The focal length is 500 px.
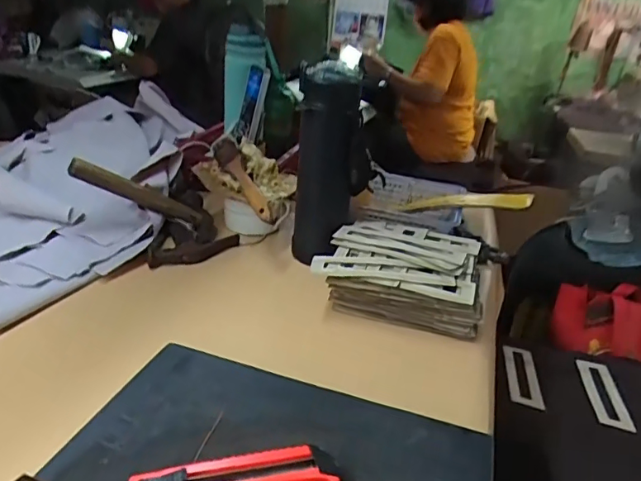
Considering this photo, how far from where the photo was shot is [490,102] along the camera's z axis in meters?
2.65

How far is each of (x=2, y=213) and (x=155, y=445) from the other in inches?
17.51

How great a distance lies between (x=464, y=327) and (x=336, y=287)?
143mm

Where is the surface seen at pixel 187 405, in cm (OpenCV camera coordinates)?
(-10.5, 13.1, 40.0)

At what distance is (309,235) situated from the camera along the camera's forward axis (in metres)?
0.68

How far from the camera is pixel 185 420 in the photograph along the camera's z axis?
38.8 cm

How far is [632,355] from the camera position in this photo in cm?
87.8

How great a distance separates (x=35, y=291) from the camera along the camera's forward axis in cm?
55.0

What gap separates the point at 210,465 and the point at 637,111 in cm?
266.5

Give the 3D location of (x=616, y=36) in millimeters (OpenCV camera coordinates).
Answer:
(1378, -948, 2349)

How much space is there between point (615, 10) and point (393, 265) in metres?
2.30

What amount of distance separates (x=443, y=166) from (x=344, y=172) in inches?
63.44

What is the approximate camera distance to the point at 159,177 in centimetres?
74.8

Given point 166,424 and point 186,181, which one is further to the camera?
point 186,181

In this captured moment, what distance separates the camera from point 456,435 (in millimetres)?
401

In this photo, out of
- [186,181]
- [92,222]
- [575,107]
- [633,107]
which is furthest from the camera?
[633,107]

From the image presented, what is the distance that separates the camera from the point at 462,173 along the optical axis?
2.01m

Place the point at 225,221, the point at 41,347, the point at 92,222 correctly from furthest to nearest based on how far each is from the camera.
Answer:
the point at 225,221, the point at 92,222, the point at 41,347

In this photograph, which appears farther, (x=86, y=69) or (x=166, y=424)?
(x=86, y=69)

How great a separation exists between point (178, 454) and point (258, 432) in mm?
61

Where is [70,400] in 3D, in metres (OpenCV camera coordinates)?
(-0.241, 0.154, 0.488)

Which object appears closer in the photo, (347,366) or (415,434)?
(415,434)

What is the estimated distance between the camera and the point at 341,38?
2.70 m
